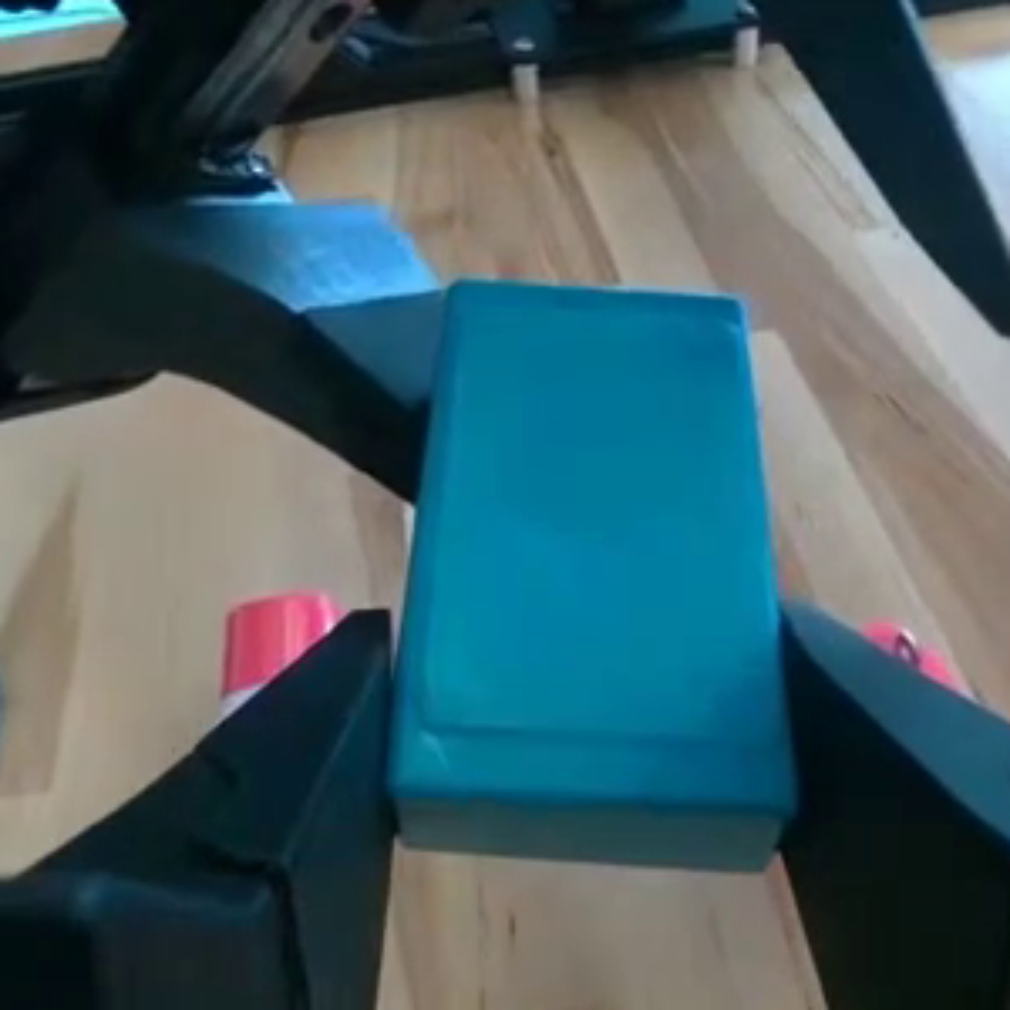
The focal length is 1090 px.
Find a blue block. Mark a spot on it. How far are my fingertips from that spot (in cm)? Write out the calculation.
Where the fingertips would meet: at (595, 649), depth ≈ 10.9 cm
Blue block: at (590, 728), depth ≈ 9.0 cm
Ahead = object depth - fingertip depth = 9.0 - 10.9 = -1.9 cm
Right of the fingertips ≈ -0.2 cm
Down from the fingertips ≈ 0.3 cm
Straight-line distance = √(ahead² + right² + down²) = √((-1.9)² + (-0.2)² + 0.3²) = 1.9 cm
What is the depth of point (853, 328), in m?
0.366
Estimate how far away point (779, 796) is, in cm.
8.7
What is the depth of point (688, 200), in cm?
43.6
